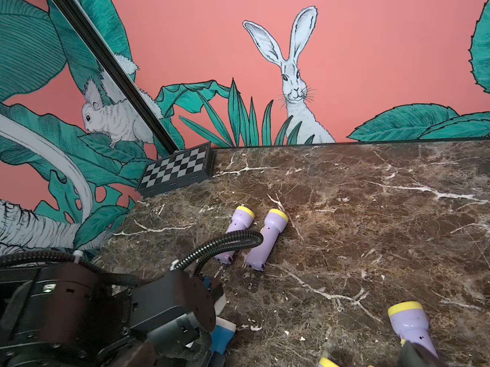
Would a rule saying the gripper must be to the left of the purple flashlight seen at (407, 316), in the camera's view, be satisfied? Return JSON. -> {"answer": "yes"}
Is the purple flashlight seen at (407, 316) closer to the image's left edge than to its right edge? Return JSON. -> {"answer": "no"}
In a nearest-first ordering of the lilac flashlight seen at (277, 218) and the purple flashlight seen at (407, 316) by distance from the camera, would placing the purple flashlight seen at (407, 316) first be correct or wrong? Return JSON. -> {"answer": "correct"}
